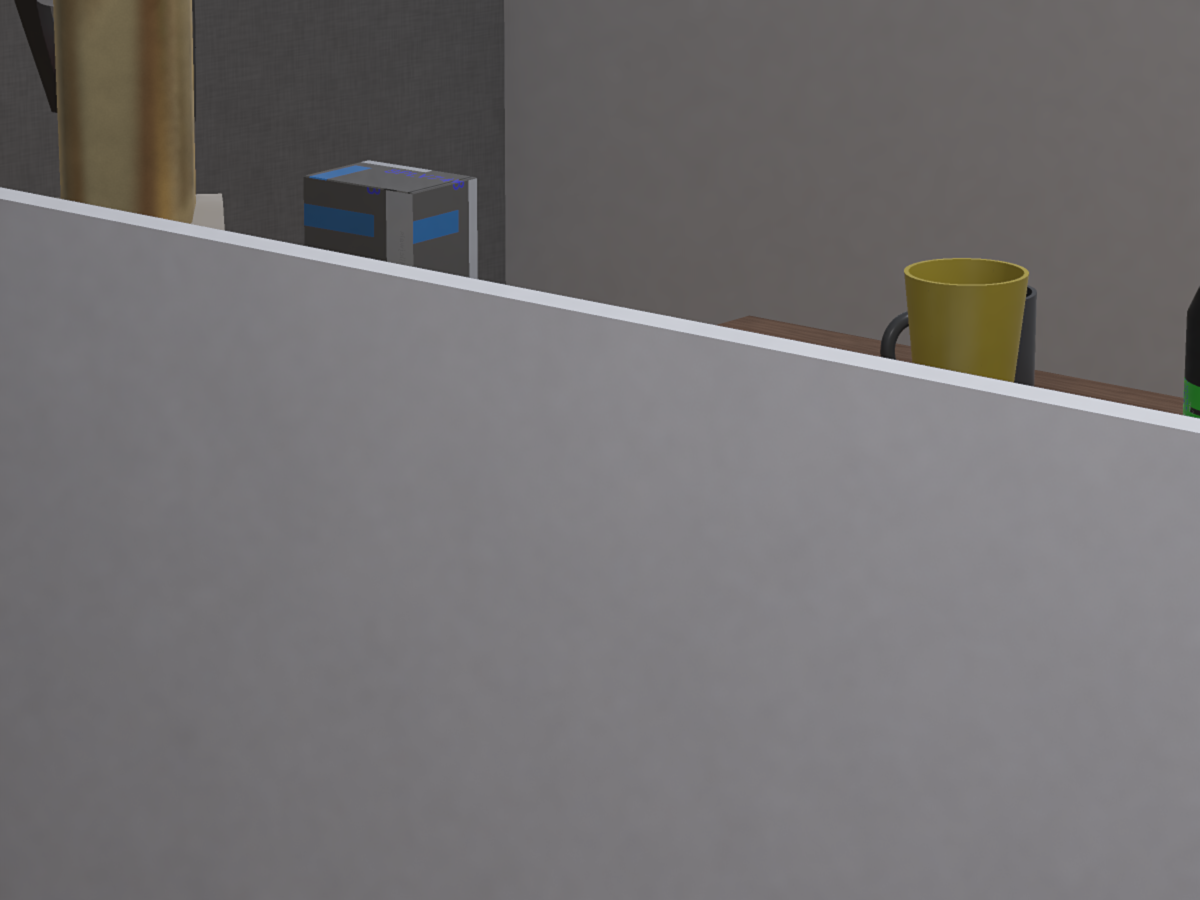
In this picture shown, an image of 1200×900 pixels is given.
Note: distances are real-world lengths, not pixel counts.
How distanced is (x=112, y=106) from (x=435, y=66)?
4261mm

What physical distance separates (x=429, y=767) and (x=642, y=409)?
0.25m

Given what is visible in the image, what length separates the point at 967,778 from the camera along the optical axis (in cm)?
186.6

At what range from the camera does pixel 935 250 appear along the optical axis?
6.12 meters

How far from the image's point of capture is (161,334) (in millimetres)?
2150

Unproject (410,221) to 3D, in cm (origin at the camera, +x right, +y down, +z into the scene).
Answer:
(-11.9, -14.4, 263.5)

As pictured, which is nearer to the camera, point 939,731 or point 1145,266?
point 939,731

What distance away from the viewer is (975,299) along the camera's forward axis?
105.63 inches

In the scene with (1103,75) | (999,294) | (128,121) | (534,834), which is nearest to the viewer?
(534,834)

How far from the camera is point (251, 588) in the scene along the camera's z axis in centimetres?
214.5

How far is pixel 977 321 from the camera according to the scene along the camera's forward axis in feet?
8.82

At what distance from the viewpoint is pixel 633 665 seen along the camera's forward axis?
1.98m

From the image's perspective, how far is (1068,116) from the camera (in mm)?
5897

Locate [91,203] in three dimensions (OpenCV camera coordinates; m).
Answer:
(-0.290, -0.140, 2.383)

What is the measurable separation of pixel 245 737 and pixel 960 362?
70.4cm

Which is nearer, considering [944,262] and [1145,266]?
[944,262]

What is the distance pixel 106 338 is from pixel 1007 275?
772mm

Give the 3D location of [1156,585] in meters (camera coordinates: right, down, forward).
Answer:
(0.237, 0.058, 1.778)

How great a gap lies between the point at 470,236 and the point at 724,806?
0.79 meters

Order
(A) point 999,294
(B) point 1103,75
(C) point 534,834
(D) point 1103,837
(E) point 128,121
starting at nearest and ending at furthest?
(D) point 1103,837 < (C) point 534,834 < (E) point 128,121 < (A) point 999,294 < (B) point 1103,75

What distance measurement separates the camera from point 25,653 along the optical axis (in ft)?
7.45

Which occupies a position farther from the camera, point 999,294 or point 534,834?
point 999,294

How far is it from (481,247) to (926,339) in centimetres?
405.7
